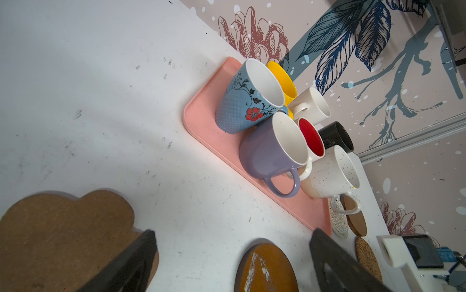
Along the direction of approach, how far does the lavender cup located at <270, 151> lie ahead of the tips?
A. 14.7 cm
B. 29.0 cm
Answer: A
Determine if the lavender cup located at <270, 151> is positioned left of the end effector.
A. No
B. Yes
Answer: A
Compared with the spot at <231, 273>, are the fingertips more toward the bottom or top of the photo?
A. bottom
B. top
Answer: B
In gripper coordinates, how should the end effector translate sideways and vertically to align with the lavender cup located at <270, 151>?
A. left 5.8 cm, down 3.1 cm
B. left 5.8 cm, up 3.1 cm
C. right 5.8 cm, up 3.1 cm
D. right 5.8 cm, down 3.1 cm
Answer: D
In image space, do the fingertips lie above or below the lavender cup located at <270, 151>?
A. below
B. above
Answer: A
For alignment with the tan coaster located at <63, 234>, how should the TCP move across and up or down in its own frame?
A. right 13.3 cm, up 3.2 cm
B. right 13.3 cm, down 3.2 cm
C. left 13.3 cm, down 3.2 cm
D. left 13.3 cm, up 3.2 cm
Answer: C
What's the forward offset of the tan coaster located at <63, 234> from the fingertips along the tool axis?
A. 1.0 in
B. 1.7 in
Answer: A
